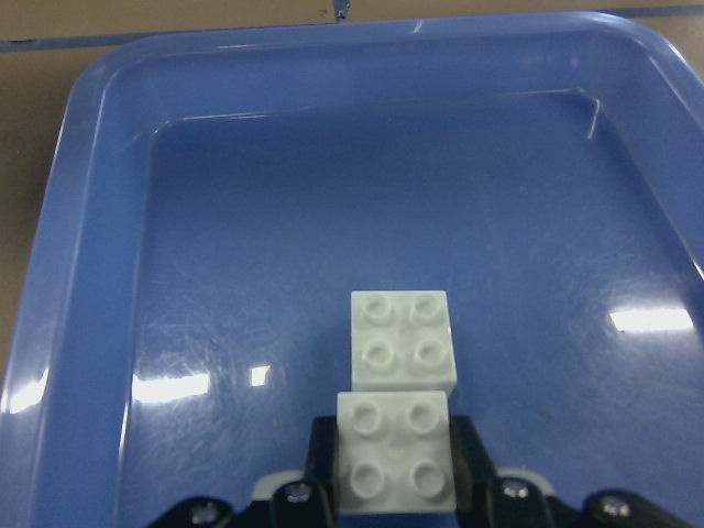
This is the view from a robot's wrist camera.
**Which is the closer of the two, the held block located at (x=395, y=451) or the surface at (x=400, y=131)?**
The held block located at (x=395, y=451).

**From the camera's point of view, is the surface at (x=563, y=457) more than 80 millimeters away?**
Yes.

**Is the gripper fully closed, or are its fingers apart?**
The gripper's fingers are apart, closed only as far as the item gripped between them allows.

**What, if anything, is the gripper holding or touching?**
The gripper is holding a white toy block with round studs on top.

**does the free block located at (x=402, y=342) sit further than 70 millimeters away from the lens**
Yes.

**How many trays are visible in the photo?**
One tray.

